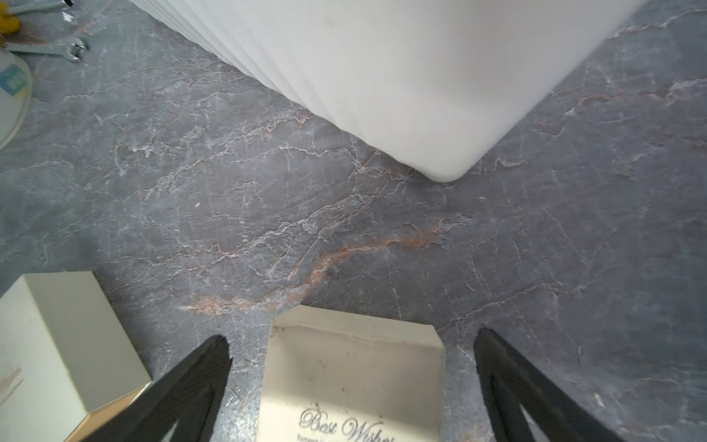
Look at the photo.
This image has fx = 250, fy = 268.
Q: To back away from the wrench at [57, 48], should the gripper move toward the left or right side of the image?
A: Right.
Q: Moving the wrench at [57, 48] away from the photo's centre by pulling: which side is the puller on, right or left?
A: Left.
